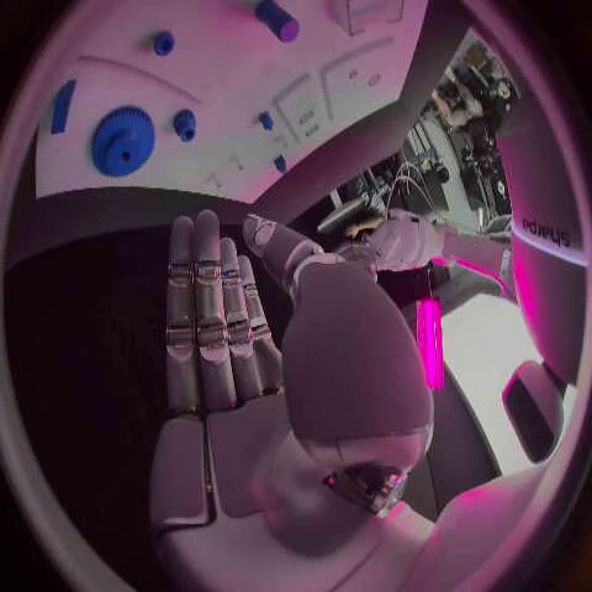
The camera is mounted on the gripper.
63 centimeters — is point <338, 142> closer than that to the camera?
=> Yes.
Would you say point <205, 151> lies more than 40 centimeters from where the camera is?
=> No.
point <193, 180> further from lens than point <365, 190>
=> No.
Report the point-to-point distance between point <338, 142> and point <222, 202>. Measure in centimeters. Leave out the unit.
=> 28.7
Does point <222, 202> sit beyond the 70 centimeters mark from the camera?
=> No.
